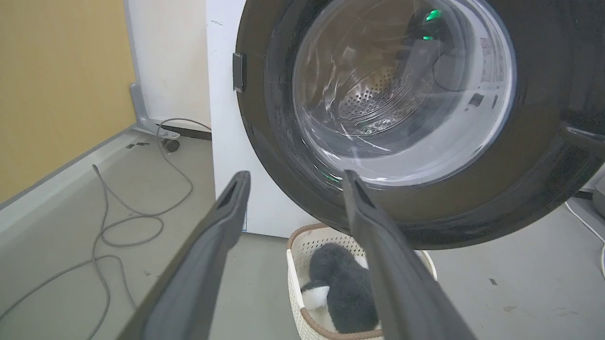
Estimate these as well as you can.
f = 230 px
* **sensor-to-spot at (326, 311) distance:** 492mm
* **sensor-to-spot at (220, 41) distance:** 385mm
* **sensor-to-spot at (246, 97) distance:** 405mm
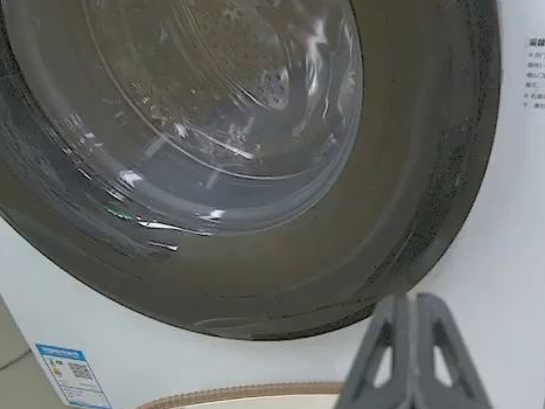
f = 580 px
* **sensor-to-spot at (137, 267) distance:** 558mm
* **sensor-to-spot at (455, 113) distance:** 358mm
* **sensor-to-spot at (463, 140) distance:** 362mm
